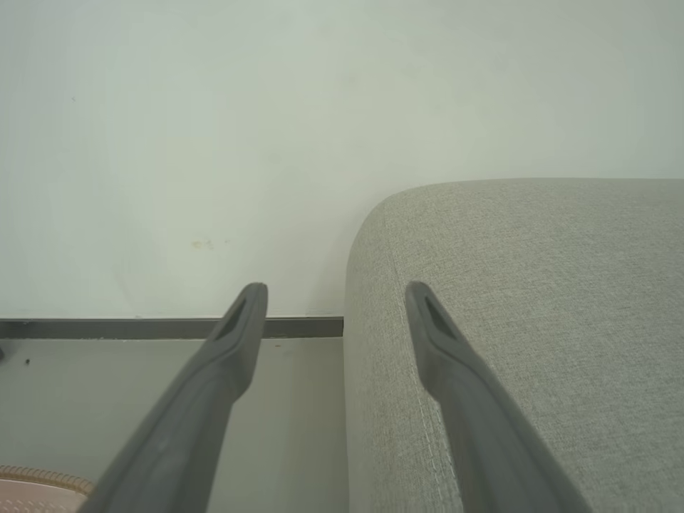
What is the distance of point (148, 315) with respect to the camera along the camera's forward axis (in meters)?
0.635

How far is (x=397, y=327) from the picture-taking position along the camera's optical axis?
0.245m

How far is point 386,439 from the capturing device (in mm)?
200

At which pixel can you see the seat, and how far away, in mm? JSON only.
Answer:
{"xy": [606, 286], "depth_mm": 215}

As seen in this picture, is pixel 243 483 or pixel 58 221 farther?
pixel 58 221

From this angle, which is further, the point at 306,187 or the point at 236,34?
the point at 306,187

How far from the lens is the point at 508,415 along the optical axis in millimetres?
66

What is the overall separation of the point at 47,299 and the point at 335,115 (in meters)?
0.605

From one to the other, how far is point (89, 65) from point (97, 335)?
0.474 meters

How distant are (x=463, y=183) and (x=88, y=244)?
56.6 cm

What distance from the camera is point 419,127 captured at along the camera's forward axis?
1.469ft

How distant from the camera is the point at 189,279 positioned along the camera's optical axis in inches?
23.17

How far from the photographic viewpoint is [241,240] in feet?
1.787

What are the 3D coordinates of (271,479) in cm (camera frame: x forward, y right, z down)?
(44.8, -9.5, 30.3)

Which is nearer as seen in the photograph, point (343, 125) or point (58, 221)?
point (343, 125)

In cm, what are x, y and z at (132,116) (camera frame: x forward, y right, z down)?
(45.2, -26.4, -17.7)

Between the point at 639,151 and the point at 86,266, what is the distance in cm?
84.5

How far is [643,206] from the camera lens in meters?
0.304
